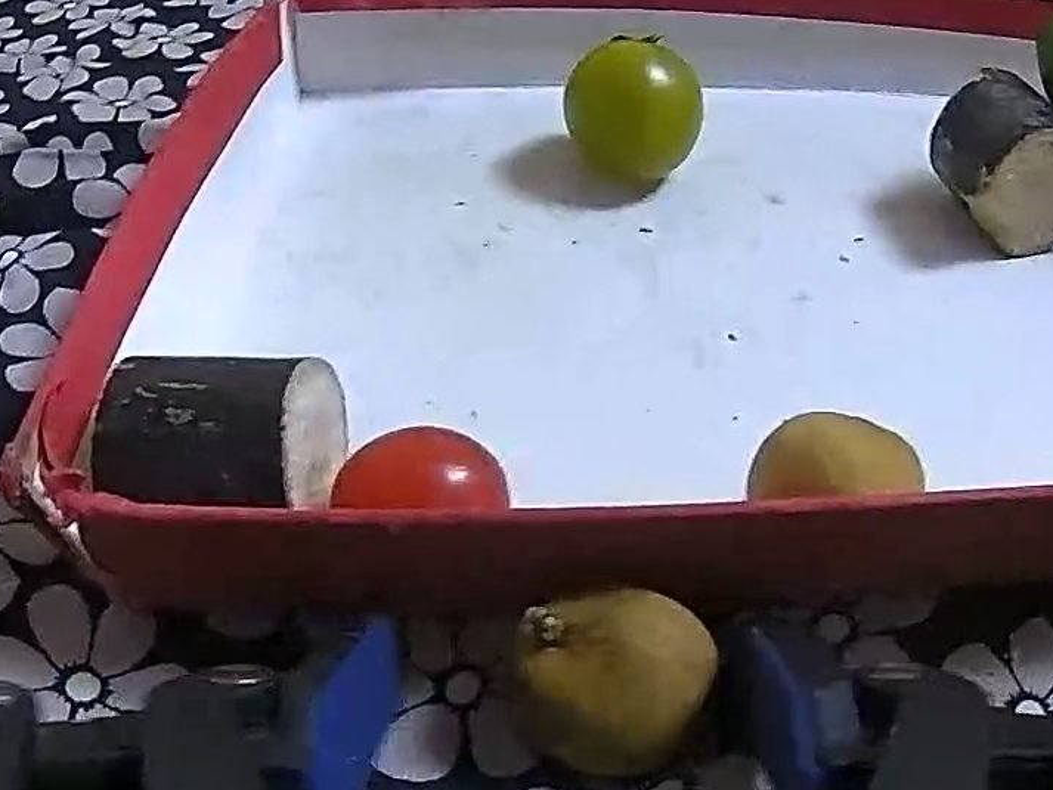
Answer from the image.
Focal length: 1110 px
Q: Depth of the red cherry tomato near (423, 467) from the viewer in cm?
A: 16.5 centimeters from the camera.
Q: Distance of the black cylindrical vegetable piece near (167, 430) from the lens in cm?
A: Approximately 15.7 centimeters.
